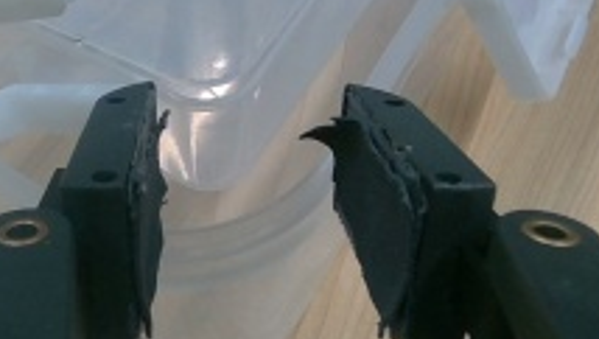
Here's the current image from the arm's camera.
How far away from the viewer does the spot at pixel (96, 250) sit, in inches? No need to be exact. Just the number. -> 3
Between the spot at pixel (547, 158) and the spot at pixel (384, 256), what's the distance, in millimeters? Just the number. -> 184
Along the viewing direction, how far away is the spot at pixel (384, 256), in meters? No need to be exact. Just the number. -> 0.09
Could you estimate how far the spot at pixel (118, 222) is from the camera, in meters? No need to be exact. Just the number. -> 0.08
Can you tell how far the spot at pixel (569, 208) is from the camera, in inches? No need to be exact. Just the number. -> 9
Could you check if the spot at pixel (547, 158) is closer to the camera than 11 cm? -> No.
